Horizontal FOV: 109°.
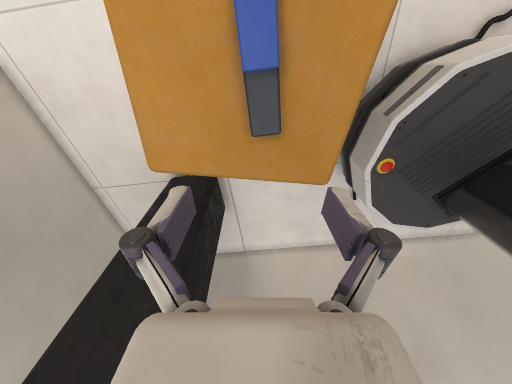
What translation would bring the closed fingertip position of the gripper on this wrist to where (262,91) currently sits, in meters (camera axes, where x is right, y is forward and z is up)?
(0.007, 0.126, 0.150)

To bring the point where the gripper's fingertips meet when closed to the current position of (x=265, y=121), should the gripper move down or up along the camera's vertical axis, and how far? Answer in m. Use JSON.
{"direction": "up", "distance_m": 0.116}

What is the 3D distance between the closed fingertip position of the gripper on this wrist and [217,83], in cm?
21.5

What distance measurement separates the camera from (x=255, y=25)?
218mm

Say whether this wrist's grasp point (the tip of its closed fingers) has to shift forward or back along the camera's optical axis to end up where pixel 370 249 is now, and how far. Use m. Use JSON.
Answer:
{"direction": "back", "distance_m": 0.051}

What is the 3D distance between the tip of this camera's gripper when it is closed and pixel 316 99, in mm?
222

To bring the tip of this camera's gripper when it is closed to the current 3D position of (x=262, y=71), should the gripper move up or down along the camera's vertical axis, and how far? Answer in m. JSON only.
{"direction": "up", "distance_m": 0.169}

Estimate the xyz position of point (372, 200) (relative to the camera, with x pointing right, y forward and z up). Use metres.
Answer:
(0.382, 0.600, -0.028)

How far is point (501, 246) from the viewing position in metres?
0.45

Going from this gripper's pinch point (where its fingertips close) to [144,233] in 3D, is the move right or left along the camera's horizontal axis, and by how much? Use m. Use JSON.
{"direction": "left", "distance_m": 0.057}

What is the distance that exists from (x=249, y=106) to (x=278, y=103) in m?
0.04

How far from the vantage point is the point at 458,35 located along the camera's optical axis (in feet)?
1.83

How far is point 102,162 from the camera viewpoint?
0.79m

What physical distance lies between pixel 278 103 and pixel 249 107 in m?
0.04

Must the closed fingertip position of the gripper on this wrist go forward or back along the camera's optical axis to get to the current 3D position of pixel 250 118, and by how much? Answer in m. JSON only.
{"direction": "forward", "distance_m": 0.147}

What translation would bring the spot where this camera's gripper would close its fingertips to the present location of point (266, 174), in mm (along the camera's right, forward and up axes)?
(18, 215, 39)

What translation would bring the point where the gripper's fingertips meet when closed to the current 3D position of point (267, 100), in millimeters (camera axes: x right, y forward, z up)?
(15, 132, 140)

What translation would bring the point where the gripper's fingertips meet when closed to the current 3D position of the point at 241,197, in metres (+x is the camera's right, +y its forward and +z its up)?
(-0.074, 0.769, -0.022)

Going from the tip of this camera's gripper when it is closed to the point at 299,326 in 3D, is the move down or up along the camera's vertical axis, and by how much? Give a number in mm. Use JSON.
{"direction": "down", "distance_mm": 29}

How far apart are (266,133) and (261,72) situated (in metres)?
0.08
